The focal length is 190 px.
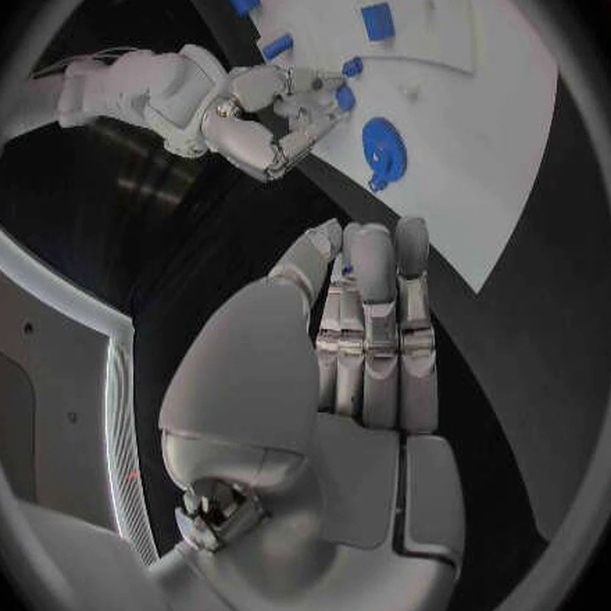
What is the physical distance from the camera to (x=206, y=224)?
52.46 inches

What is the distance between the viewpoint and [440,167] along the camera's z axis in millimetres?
120

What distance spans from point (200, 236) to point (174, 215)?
25.3 centimetres

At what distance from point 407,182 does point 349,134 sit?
0.106 meters

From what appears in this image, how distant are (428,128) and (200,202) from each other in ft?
4.947

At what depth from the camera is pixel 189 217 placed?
4.022ft

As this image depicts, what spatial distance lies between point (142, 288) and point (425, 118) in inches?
77.68

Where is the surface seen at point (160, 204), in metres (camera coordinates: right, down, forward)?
(-1.019, -0.568, 1.005)

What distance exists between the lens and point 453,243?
14.9 centimetres

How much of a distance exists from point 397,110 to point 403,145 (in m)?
0.028

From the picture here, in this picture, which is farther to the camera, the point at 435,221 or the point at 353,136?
the point at 353,136

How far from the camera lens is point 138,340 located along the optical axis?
121.6 cm

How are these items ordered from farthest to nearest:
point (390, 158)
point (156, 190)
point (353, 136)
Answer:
point (156, 190) → point (353, 136) → point (390, 158)

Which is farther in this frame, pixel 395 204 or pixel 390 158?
pixel 395 204

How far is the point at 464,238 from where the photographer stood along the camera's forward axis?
0.135 metres

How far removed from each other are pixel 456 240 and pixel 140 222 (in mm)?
1629

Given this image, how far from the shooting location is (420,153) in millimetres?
132

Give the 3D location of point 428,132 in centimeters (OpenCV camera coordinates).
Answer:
(10.3, -11.3, 11.0)

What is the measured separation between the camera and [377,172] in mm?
174

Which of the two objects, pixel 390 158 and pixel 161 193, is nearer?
pixel 390 158

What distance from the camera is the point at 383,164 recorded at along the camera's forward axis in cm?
15.7

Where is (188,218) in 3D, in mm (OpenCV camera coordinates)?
(-912, -542, 1228)

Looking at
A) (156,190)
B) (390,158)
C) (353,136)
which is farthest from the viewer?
(156,190)
